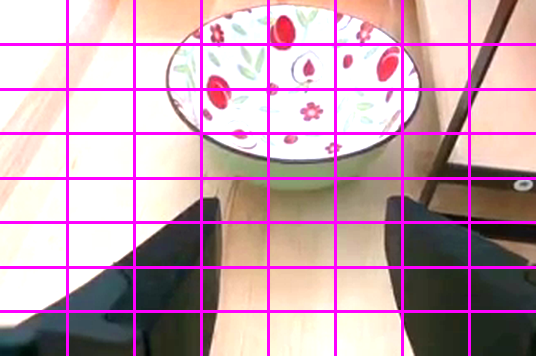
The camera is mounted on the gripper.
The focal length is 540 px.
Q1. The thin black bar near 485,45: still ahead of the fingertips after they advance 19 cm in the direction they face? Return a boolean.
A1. False

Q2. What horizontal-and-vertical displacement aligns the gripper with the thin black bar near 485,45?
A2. Right 7.1 cm, up 2.0 cm

